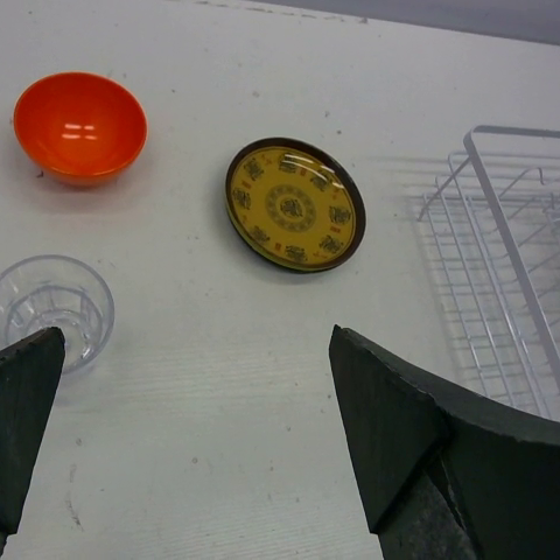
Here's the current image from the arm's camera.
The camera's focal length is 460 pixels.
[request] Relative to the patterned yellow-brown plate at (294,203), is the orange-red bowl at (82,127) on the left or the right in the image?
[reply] Left
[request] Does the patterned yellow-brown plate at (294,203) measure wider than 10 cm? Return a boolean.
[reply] True
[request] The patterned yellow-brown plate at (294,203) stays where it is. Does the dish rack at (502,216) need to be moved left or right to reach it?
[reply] Left
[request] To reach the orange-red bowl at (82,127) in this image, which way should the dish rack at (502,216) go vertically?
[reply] Up
